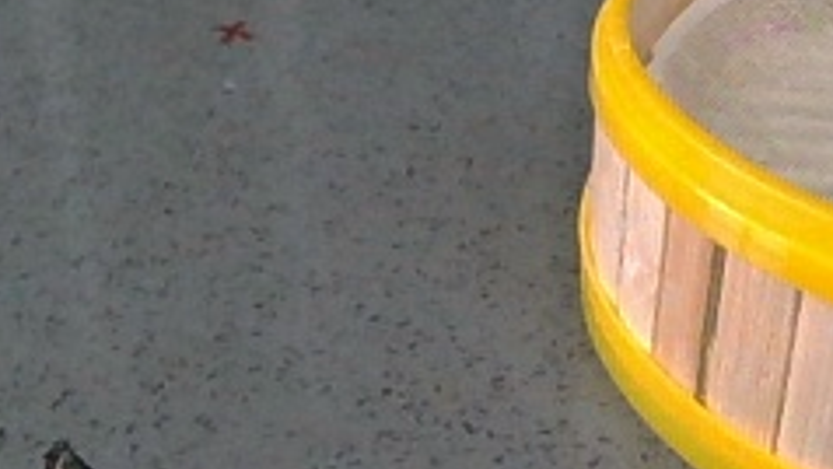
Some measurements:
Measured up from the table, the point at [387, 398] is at 0.0 centimetres.
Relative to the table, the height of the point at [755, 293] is 4.6 centimetres.
